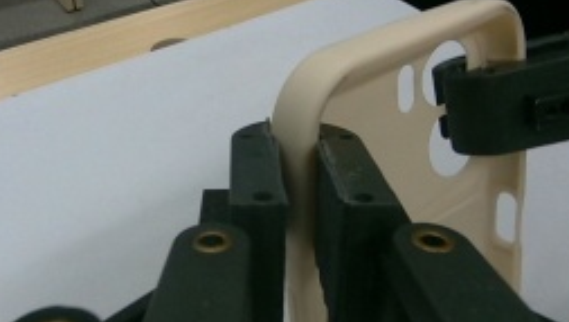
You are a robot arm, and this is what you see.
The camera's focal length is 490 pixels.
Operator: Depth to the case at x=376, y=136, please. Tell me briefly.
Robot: 14.4 centimeters or so.
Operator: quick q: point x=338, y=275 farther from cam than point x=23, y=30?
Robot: no
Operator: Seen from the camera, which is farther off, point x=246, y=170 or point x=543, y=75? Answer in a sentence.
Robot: It would be point x=543, y=75.
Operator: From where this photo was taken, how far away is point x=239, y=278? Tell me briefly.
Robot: 6.2 centimeters or so.
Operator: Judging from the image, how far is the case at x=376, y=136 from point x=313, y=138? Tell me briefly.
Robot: Approximately 5.0 centimeters.
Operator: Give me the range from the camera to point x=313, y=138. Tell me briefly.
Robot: 9.9 centimeters, roughly.
